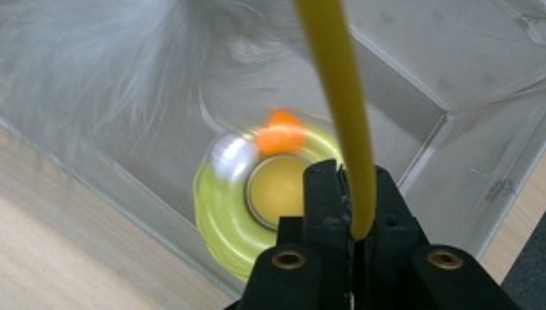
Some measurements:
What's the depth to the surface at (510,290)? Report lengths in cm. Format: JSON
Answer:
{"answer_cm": 106.5}
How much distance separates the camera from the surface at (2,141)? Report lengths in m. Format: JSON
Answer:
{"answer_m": 0.425}
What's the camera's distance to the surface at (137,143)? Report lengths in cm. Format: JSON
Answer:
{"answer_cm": 42.4}
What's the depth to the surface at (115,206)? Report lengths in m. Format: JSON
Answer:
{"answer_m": 0.232}
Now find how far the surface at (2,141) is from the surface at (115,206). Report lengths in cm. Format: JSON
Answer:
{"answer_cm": 26.6}
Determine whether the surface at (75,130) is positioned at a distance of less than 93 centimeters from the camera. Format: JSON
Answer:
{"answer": true}
